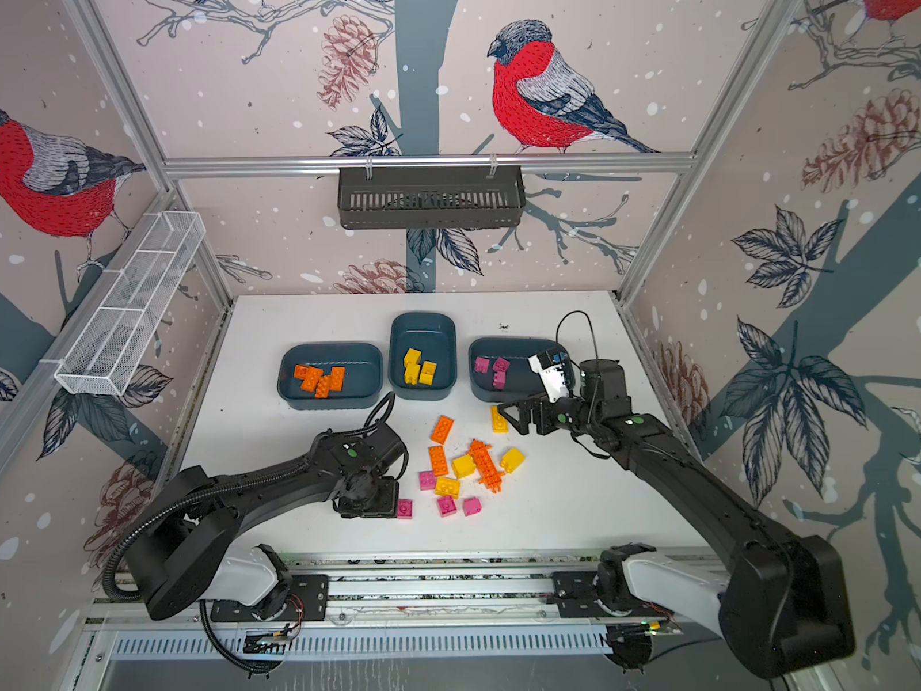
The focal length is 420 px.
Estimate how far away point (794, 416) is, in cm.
71.8
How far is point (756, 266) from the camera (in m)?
0.795
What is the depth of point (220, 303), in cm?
127.4
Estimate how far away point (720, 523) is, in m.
0.460
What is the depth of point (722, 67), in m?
0.831
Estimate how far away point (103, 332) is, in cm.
76.6
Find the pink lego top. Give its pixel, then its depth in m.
(501, 365), 1.065 m
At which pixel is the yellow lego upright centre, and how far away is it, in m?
(429, 369), 1.054 m
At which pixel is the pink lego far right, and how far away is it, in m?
(472, 505), 0.840 m
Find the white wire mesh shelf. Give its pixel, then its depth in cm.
(129, 297), 81.2 cm
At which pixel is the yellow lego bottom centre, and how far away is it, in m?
(445, 487), 0.872 m
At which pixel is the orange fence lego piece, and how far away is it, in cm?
(490, 475), 88.1 cm
